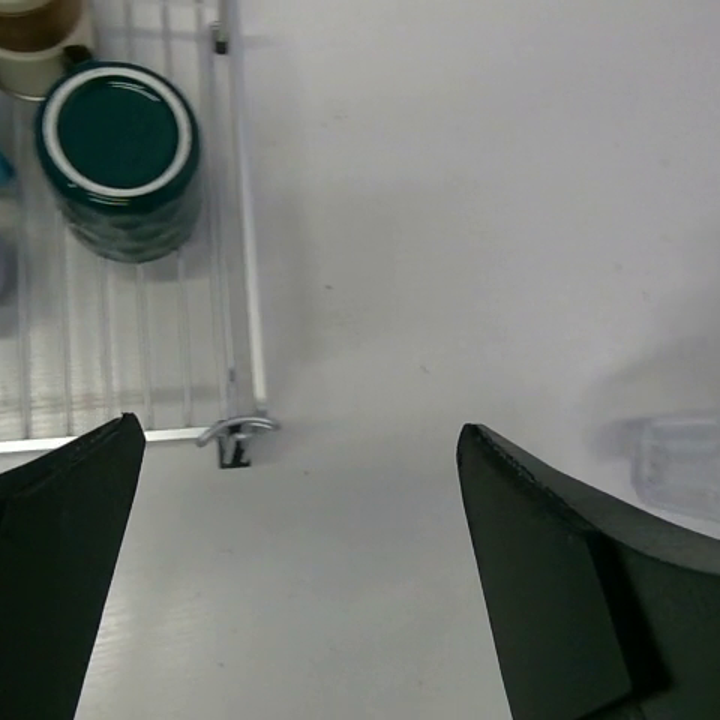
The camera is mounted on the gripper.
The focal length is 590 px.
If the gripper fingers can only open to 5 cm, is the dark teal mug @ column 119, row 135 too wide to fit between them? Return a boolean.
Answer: true
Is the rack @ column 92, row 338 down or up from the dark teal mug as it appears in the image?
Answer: down
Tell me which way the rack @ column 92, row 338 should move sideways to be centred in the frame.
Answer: right
